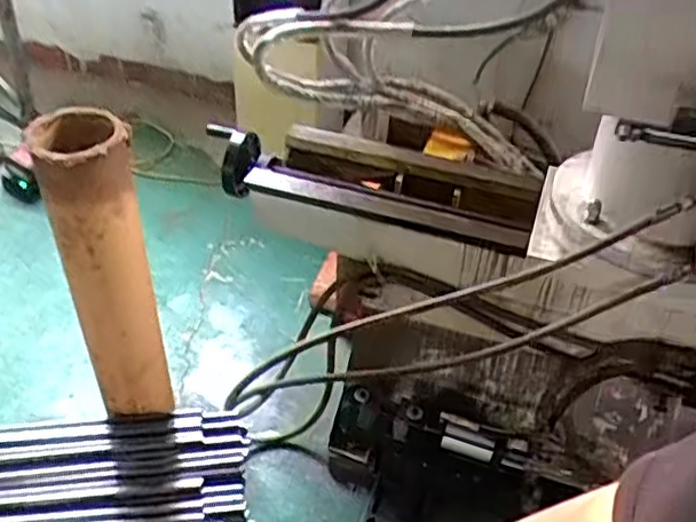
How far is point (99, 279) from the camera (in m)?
0.76
